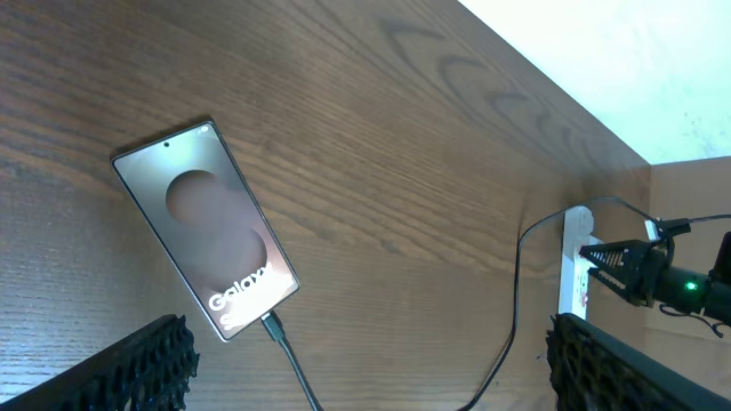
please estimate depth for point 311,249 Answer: ~14.0 in.
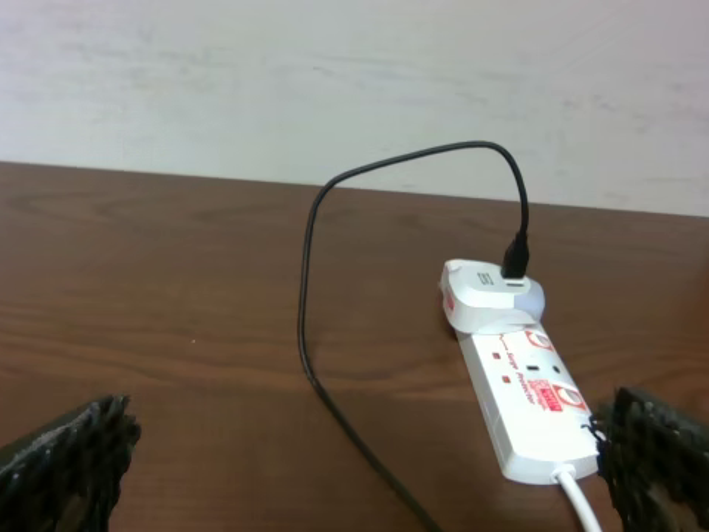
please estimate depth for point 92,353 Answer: ~13.3 in.
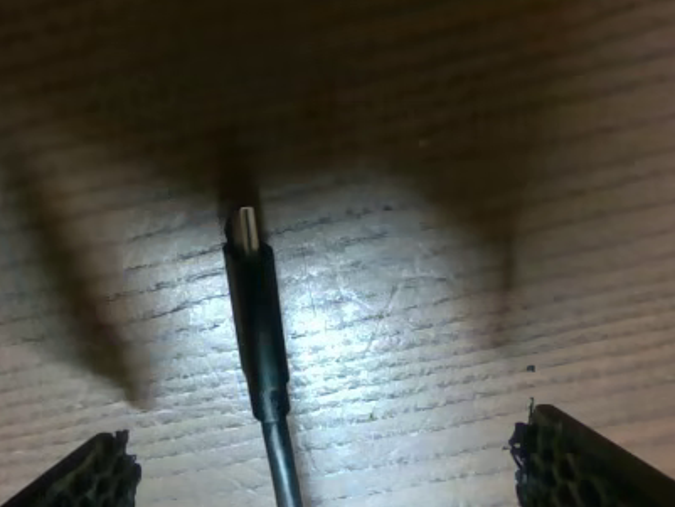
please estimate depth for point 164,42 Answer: ~2.9 in.
